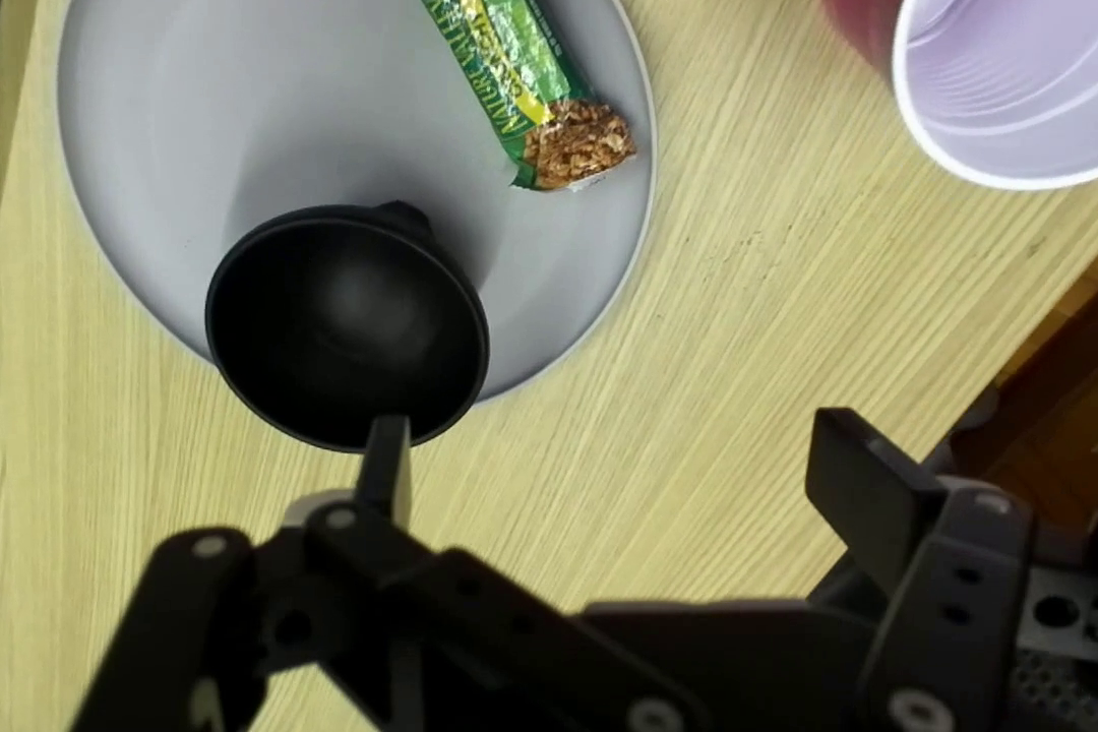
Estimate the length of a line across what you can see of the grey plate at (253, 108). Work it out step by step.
True size ~ 26.4 cm
Edges: (78, 199), (651, 199)
Size in the image = 651 - 78 = 573 px
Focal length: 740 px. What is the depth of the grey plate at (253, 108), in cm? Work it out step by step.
Distance from the camera = focal length * true size / size in the image = 740 * 26.4 / 573 = 34.1 cm
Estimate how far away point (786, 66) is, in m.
0.307
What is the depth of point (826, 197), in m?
0.335
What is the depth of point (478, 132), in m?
0.328
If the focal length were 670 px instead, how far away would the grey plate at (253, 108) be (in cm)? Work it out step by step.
Distance from the camera = focal length * true size / size in the image = 670 * 26.4 / 573 = 30.9 cm
